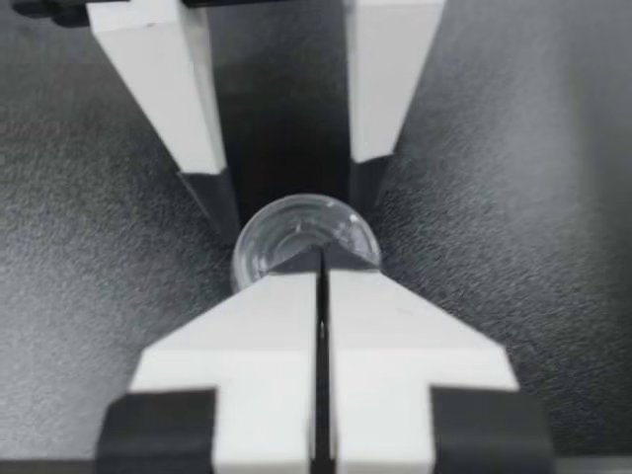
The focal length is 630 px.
* **closer to camera (the point at (553,126) vs the point at (592,365)):** The point at (592,365)
* **closer to camera (the point at (442,67) vs the point at (95,297)):** The point at (95,297)
* **the point at (405,185) distance to camera:** 9.2 inches
* **the point at (113,248) z distance from camera:** 8.9 inches
* **camera depth of the point at (473,185):** 9.2 inches
